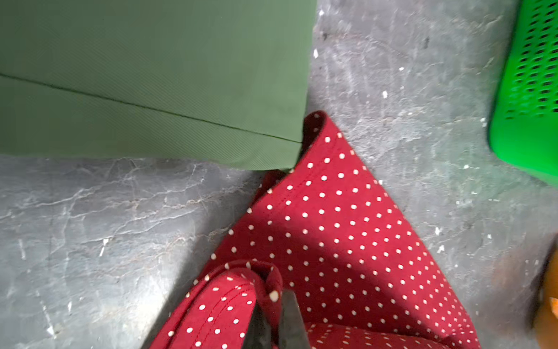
From where the camera sits, does pixel (x=315, y=312) lie nearer than pixel (x=478, y=264)? Answer yes or no.
=> Yes.
Please tell me the depth of pixel (x=443, y=95) as seen from the camera. [centimetres]
=> 22.7 cm.
Kindly provide the distance between pixel (x=443, y=95) and pixel (x=378, y=61). [centimetres]
=> 9.0 cm.
Which is further off, pixel (x=238, y=322) or pixel (x=83, y=281)?
=> Pixel (x=238, y=322).
Is the gap between the camera and pixel (x=46, y=182) smaller than 7 cm? Answer yes or no.
=> No.
distance from camera to pixel (x=378, y=61), in centimetres?
=> 18.5 cm.
